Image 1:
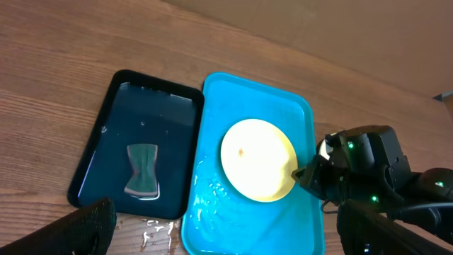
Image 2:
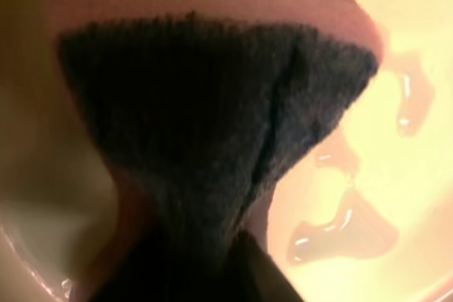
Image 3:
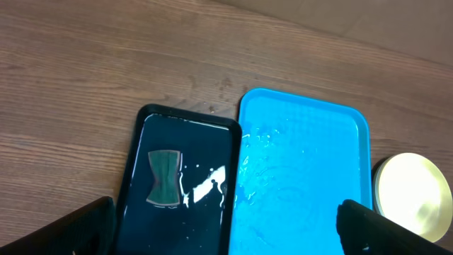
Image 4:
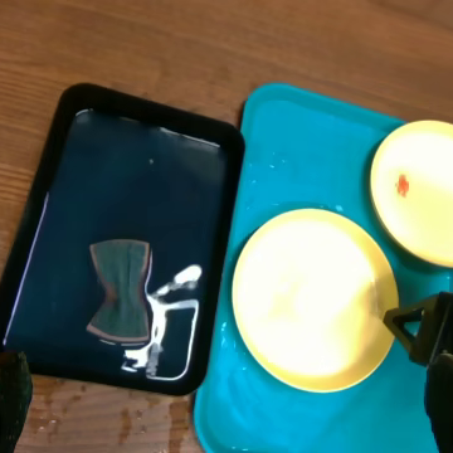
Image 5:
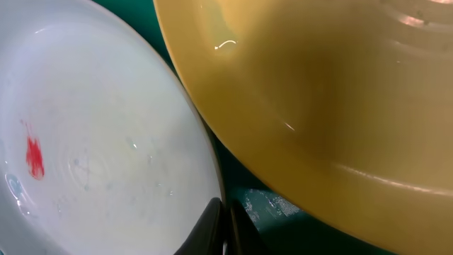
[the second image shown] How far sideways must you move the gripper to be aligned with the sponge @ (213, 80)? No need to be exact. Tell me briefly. 4 millimetres to the right or so.
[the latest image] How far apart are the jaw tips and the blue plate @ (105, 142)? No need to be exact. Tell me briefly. Around 79 millimetres to the blue plate @ (105, 142).
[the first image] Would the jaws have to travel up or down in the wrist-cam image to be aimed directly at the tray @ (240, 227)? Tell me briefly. Down, toward the tray @ (240, 227).
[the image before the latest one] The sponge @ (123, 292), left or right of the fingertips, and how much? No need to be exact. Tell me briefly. For the sponge @ (123, 292): 98 millimetres to the left.
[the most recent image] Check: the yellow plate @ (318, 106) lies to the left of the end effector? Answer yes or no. no
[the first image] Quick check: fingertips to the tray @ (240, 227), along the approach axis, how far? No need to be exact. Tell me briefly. Around 246 millimetres forward.
